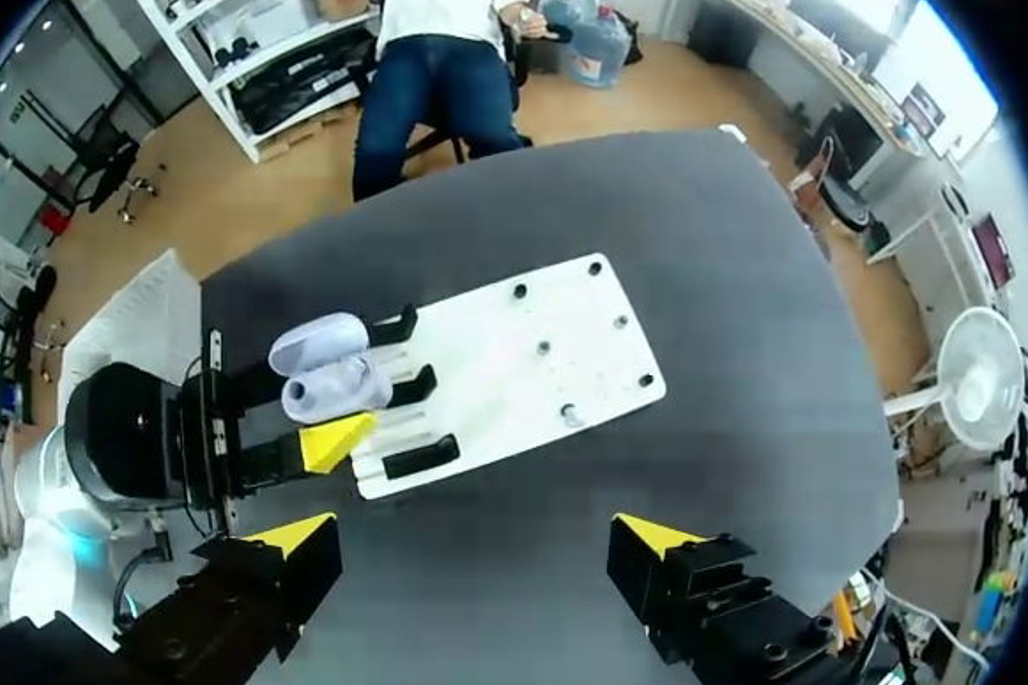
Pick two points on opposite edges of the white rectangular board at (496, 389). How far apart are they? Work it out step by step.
True size: about 15.8 cm
Edge pixels: (462, 294), (518, 452)
Apparent size = sqrt((518 - 462)^2 + (452 - 294)^2) = 168 px
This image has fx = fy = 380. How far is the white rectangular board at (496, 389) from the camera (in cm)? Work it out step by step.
Distance from the camera = focal length * true size / apparent size = 380 * 15.8 / 168 = 35.7 cm
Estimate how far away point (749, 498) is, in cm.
30.3
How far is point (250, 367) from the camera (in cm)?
17.5
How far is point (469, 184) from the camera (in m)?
0.39
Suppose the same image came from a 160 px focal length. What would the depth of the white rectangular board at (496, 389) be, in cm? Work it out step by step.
Distance from the camera = focal length * true size / apparent size = 160 * 15.8 / 168 = 15.0 cm
